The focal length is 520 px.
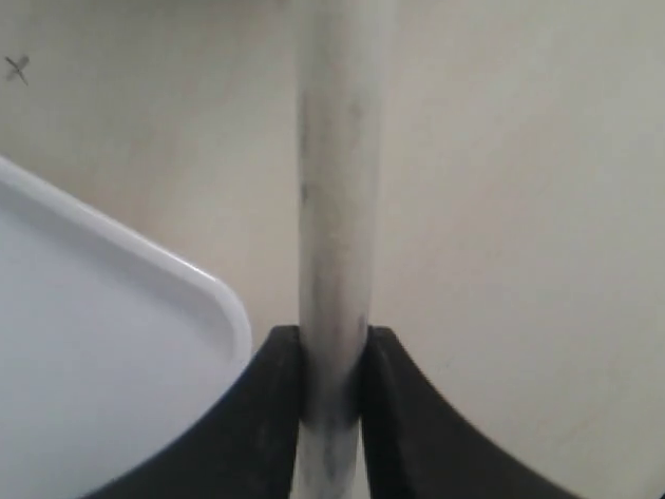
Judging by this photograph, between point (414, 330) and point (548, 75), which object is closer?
point (548, 75)

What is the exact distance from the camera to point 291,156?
17.7cm

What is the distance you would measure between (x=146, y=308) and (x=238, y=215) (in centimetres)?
4.8

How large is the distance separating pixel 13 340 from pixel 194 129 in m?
0.102

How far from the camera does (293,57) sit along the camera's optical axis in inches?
6.51

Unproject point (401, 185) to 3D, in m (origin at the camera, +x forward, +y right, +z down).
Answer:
(0.184, 0.025, -0.023)

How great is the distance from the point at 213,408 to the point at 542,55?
154 millimetres

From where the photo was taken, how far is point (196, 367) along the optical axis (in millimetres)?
199

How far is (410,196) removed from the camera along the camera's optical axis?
185mm

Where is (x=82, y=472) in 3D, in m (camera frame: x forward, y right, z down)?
(0.211, -0.098, 0.087)

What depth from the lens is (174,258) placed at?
0.178 meters

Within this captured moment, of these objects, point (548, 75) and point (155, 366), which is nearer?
point (548, 75)

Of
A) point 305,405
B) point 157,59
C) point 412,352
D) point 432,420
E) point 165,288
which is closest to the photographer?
point 432,420

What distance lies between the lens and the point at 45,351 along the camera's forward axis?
19.3 centimetres

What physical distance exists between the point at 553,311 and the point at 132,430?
0.170 meters

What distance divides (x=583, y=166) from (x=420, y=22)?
7.8cm

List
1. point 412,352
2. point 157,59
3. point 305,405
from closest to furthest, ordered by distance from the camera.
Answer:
point 305,405 < point 157,59 < point 412,352

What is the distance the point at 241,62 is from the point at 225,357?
0.347 ft

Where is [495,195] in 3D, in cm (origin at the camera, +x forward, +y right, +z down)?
(18.8, 5.9, -2.0)

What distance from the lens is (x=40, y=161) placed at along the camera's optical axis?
6.70 inches

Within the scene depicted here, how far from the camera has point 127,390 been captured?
20.0 cm

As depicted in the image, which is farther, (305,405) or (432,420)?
(305,405)

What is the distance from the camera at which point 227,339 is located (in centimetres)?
19.4
